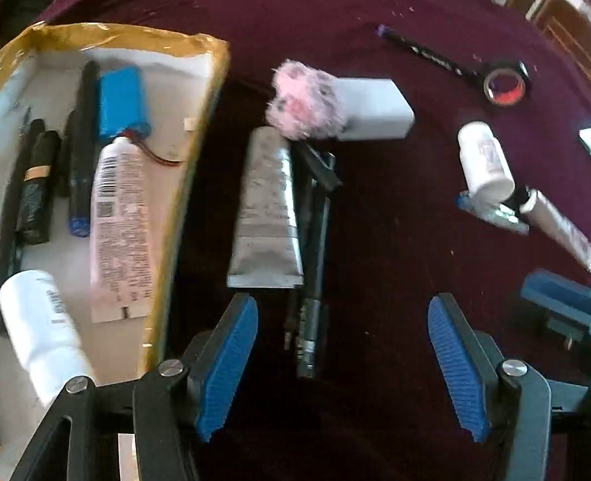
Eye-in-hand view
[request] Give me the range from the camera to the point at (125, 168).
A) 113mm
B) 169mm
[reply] B) 169mm
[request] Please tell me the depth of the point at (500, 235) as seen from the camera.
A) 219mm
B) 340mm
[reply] A) 219mm
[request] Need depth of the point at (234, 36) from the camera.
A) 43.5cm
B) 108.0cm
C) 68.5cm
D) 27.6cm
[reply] D) 27.6cm
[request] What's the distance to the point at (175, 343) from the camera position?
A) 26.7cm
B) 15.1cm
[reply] B) 15.1cm
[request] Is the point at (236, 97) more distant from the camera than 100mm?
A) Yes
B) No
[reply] A) Yes
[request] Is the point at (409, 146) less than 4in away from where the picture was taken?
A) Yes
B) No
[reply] B) No
